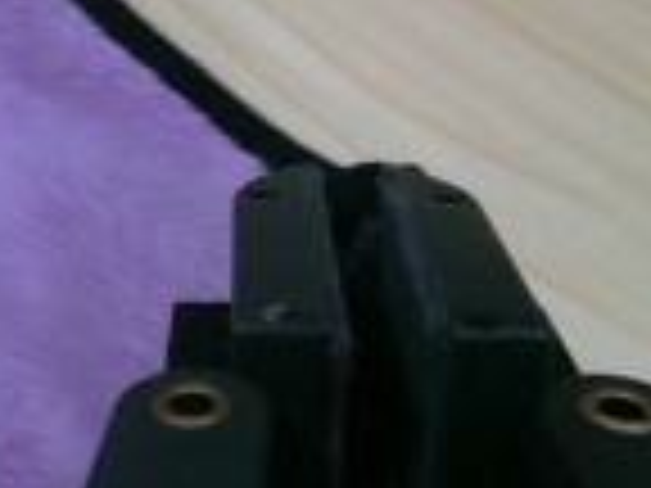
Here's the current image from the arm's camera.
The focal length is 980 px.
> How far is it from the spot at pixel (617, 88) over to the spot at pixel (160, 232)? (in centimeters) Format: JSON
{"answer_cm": 10.3}
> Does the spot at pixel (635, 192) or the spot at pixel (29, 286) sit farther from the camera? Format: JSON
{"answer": "spot at pixel (635, 192)"}
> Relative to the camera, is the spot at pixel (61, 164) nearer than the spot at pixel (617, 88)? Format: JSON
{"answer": true}
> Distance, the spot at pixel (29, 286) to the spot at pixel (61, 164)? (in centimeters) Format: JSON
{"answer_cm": 2.5}
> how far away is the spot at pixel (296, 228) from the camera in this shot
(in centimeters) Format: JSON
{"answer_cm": 9.7}
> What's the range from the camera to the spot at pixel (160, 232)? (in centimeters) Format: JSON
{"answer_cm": 16.7}
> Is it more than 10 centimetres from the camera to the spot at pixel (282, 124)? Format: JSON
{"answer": true}
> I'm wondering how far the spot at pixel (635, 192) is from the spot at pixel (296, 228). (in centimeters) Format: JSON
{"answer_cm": 11.7}
